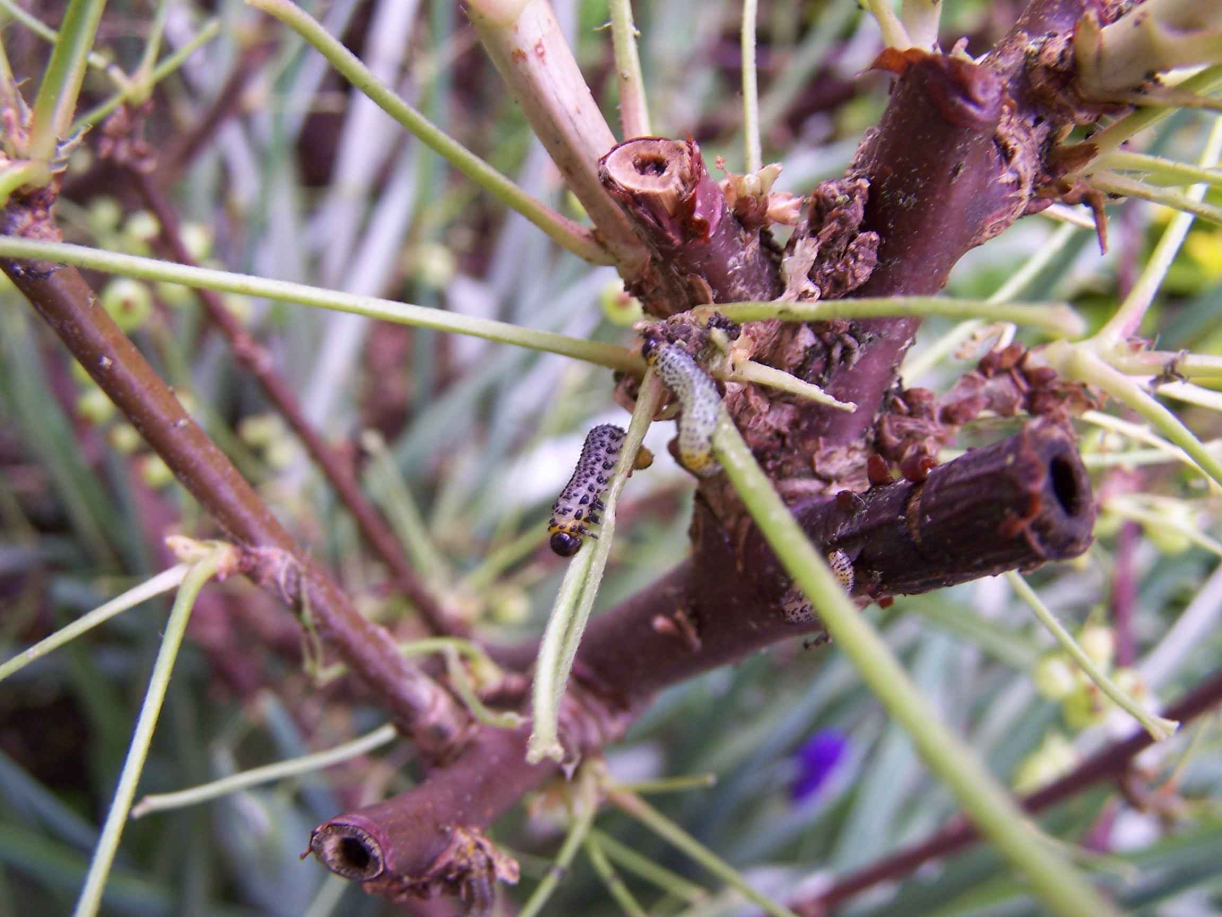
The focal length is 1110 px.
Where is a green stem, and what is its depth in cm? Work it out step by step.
Position in the image: (582, 592)
Edge pixels: (531, 761), (652, 375)
Size in pixels = sqrt((652 - 531)^2 + (761 - 375)^2) = 405 px
True size: about 3.6 cm
Depth = focal length * true size / size in pixels = 1110 * 3.6 / 405 = 9.9 cm
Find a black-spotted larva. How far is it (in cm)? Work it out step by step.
Position in the image: (689, 404)
Edge pixels: (669, 344), (713, 475)
Size in pixels = sqrt((713 - 669)^2 + (475 - 344)^2) = 138 px
True size: about 1.3 cm
Depth = focal length * true size / size in pixels = 1110 * 1.3 / 138 = 10.5 cm
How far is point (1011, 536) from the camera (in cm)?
10.1
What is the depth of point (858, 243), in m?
0.118
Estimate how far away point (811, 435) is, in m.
0.127
